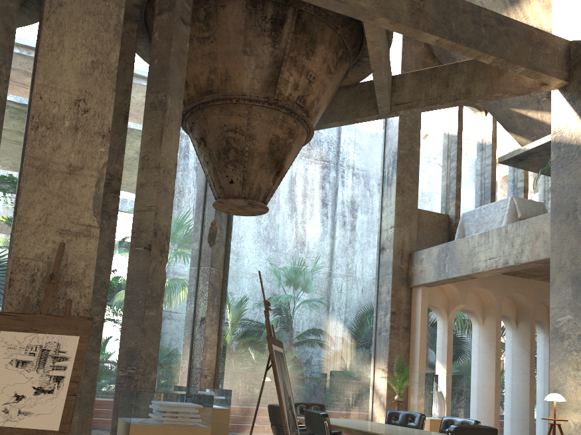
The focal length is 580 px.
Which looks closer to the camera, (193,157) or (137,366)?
(137,366)

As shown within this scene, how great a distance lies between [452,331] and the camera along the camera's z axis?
12.4 m

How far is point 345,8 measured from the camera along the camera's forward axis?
24.6 ft

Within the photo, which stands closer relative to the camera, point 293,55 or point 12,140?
point 293,55

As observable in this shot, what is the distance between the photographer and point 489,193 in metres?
13.5

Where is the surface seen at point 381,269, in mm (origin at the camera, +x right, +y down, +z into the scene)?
(1932, 1111, 12427)

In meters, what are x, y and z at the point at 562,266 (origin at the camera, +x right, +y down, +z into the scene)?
(3.77, 0.69, 8.17)

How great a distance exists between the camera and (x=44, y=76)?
488 cm

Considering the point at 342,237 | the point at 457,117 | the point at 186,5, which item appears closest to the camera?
the point at 186,5

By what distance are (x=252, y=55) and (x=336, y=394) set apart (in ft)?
141

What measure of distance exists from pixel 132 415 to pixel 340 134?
106 feet

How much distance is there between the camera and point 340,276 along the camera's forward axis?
182 ft

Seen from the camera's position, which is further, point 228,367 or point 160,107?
point 228,367

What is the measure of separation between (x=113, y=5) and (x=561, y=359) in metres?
6.88

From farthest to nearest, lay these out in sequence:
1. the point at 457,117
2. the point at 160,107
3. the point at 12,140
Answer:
1. the point at 12,140
2. the point at 457,117
3. the point at 160,107

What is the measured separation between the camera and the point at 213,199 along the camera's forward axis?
11.1 m

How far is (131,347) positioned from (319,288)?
4702cm

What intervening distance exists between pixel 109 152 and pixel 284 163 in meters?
2.51

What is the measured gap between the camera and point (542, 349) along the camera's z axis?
50086 millimetres

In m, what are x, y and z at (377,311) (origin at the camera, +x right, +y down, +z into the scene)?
(1.84, 1.98, 12.25)

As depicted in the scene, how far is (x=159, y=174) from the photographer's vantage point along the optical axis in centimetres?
656

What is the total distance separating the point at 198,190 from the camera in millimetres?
41403

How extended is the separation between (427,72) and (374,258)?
4847 centimetres
